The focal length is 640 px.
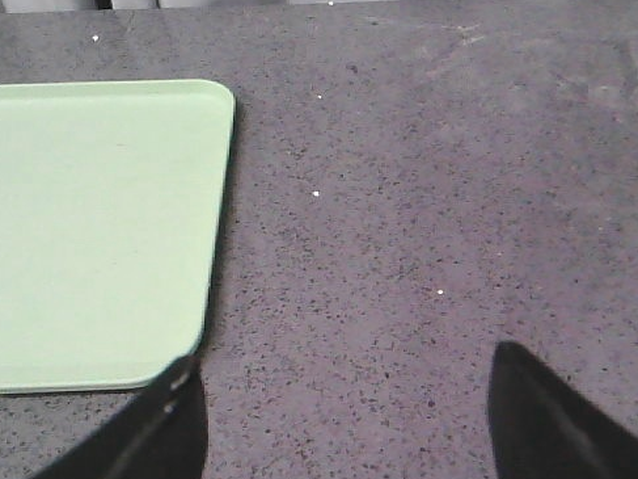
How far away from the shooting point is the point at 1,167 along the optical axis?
1.513 feet

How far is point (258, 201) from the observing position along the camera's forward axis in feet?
1.412

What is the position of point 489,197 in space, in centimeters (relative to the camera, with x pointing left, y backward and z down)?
(-11.2, -42.1, -2.8)

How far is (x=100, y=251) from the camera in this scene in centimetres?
40.4

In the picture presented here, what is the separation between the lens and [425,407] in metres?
0.326

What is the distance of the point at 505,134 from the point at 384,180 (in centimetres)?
10.1

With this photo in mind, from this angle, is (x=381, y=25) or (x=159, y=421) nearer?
(x=159, y=421)

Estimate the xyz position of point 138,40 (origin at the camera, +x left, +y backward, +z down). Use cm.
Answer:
(15.9, -57.3, -17.6)

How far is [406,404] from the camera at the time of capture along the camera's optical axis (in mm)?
327

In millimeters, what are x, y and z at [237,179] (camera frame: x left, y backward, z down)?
(56, -445, -42)

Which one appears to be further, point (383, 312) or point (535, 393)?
point (383, 312)

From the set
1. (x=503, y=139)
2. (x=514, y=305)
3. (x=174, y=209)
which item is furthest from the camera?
(x=503, y=139)

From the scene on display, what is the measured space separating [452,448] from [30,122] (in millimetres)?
384

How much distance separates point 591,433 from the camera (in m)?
0.082

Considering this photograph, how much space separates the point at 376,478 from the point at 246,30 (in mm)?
413

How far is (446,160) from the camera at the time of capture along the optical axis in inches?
17.64

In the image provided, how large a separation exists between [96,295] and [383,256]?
0.170 metres

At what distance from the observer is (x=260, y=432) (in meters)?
0.322

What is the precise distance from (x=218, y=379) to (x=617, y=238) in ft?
0.828

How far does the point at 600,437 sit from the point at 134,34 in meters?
0.574

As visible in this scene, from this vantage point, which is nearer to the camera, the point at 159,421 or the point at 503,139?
the point at 159,421

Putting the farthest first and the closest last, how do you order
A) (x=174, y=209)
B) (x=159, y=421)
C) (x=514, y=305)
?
(x=174, y=209), (x=514, y=305), (x=159, y=421)

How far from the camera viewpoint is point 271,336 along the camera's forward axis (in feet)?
1.176
